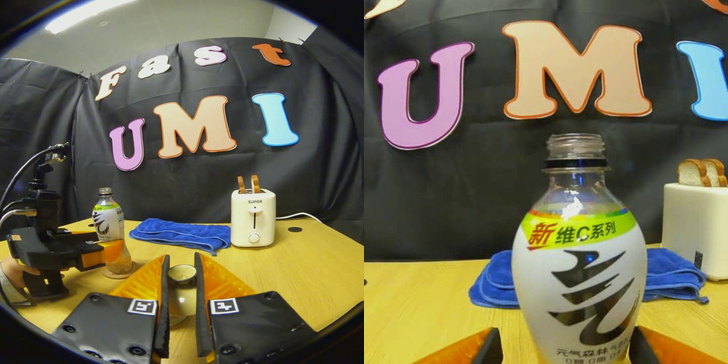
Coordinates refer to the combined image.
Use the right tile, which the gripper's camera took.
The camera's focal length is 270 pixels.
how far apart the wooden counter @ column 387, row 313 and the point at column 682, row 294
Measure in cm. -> roughly 41.8 cm
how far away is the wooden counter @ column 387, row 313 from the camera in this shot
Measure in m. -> roughly 0.280 m
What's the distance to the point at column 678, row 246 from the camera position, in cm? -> roughly 41.3 cm
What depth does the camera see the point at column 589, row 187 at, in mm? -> roughly 107 mm
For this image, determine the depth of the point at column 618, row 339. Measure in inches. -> roughly 3.7 in
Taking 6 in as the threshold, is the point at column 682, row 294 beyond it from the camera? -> yes
